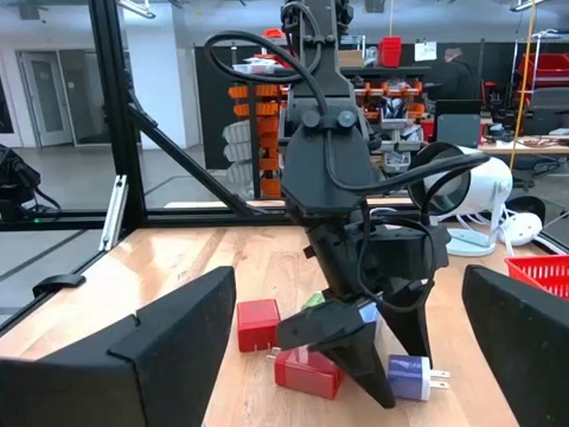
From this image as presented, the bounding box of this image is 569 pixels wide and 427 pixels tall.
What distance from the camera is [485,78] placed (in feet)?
14.197

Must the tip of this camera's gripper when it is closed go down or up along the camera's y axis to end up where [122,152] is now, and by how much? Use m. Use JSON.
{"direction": "up", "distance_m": 0.130}

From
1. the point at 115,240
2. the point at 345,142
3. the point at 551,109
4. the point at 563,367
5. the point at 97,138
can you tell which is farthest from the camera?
the point at 97,138

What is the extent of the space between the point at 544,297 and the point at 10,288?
294.0 centimetres

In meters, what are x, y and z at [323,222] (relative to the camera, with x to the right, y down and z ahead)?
(0.031, 0.007, 0.302)

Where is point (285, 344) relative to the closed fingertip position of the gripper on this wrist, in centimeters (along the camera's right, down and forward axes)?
(-1.7, 7.8, 17.4)

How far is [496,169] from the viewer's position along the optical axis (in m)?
0.550

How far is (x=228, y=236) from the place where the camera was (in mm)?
701

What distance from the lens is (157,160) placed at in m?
4.775

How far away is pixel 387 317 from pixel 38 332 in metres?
0.379

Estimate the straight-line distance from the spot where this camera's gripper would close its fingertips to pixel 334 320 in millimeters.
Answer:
170

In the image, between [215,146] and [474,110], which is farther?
[215,146]

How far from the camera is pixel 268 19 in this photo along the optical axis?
15.534 ft

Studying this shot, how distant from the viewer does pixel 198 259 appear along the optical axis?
609 millimetres

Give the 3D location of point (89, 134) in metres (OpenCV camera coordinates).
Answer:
(-2.596, -1.055, 5.295)

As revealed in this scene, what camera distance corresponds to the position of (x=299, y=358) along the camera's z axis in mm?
330

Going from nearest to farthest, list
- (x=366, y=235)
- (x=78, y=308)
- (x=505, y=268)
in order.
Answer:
(x=366, y=235), (x=78, y=308), (x=505, y=268)

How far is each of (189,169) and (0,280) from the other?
2461 mm

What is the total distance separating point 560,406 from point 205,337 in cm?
7.1

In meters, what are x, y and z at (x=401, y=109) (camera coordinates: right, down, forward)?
(0.670, -0.593, 2.144)

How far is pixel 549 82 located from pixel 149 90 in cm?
460.9

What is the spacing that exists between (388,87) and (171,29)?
148.27 inches

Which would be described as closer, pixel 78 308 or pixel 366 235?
pixel 366 235

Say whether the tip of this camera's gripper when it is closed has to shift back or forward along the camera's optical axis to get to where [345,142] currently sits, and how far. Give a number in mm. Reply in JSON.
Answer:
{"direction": "forward", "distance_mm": 152}

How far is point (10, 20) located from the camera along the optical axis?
15.562 feet

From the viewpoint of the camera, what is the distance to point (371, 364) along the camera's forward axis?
11.30 inches
